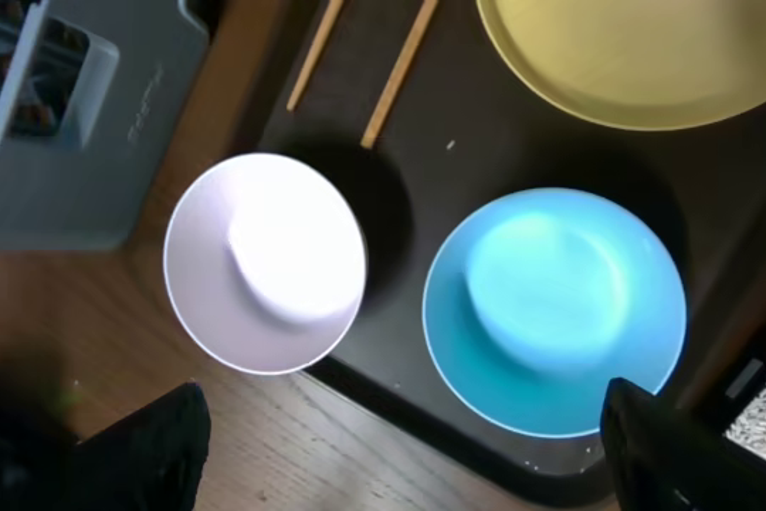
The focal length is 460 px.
fingertip aim correction toward the dark brown tray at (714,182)	right: 16.5 cm, up: 0.6 cm
the dark brown tray approach-axis distance ahead of gripper	16.1 cm
